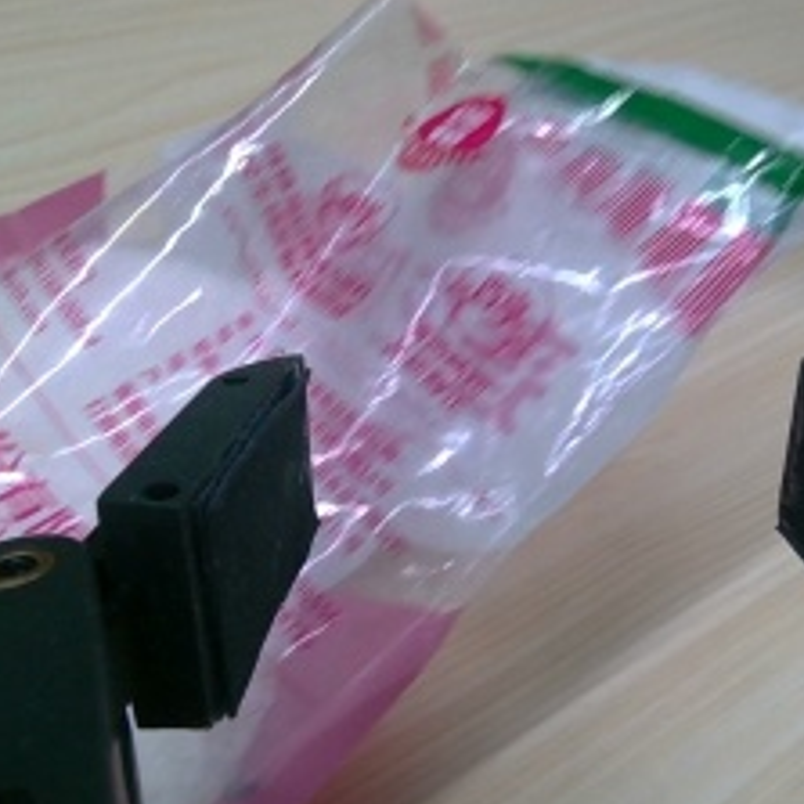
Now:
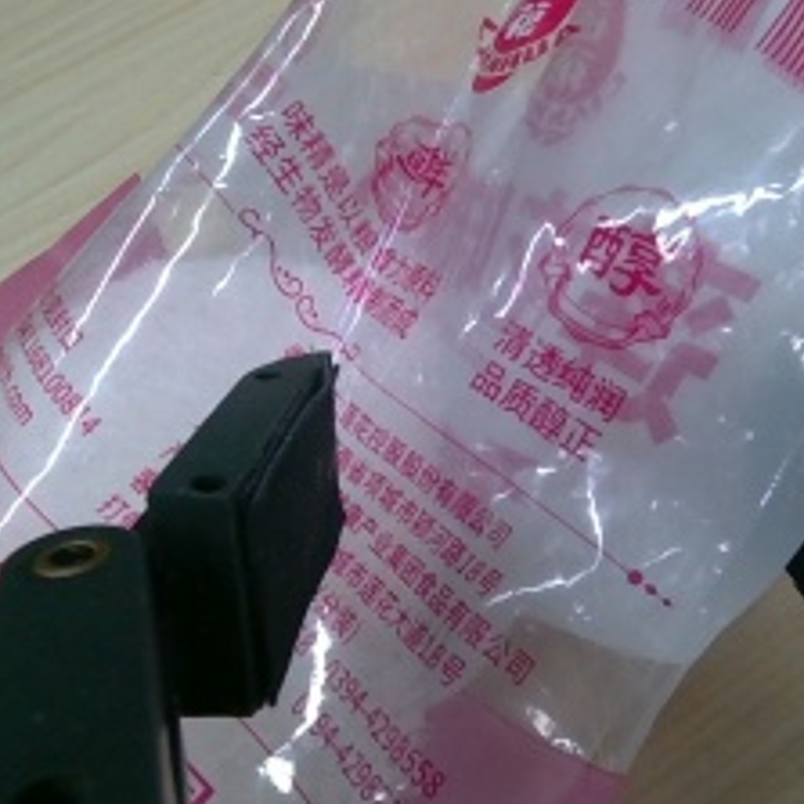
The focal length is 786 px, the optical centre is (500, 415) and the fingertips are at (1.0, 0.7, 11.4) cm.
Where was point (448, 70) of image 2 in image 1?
[381, 144]
